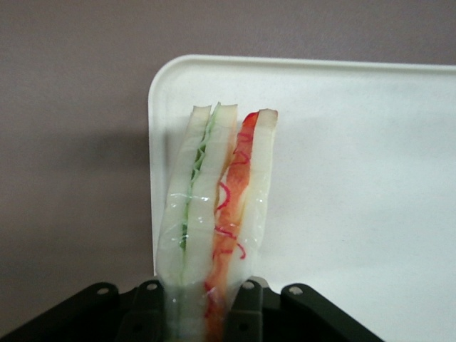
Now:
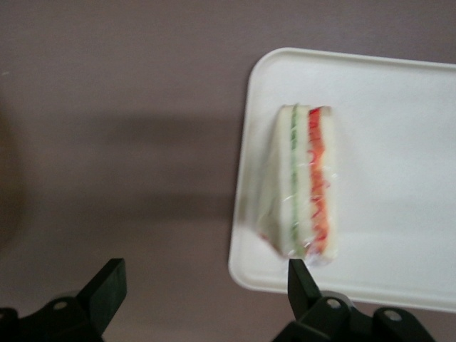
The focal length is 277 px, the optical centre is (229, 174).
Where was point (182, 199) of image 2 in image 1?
[88, 250]
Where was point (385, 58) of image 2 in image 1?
[318, 62]
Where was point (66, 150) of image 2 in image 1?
out of view
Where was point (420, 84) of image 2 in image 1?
[365, 92]
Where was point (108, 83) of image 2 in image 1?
out of view
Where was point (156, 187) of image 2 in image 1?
[53, 236]
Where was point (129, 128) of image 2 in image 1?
[8, 166]
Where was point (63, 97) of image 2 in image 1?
out of view
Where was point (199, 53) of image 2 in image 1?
[85, 67]
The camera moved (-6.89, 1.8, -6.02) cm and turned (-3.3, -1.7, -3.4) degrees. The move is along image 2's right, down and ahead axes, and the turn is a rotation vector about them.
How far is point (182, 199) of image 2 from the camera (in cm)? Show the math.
Same point in image 1: (88, 250)
Lens distortion: small
Without the rotation = (88, 250) rotated by (3.3, 1.7, 3.4) degrees = (96, 224)
Shift in x = 96 - 182 = -86 px
Pixels from centre = 96 - 229 = -133 px
Depth = (focal length * move right - pixels from centre * move ahead) / shift = (277 * (-6.89) - (-133) * (-6.02)) / (-86) = (-1908.53 - 800.66) / (-86) = -2709.19 / (-86) = 31.5 cm
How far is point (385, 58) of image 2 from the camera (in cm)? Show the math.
Same point in image 1: (318, 62)
Lens distortion: small
Without the rotation = (318, 62) rotated by (3.3, 1.7, 3.4) degrees = (337, 48)
Shift in x = 337 - 385 = -48 px
Pixels from centre = 337 - 229 = 108 px
Depth = (focal length * move right - pixels from centre * move ahead) / shift = (277 * (-6.89) - 108 * (-6.02)) / (-48) = (-1908.53 - (-650.16)) / (-48) = -1258.37 / (-48) = 26.2 cm
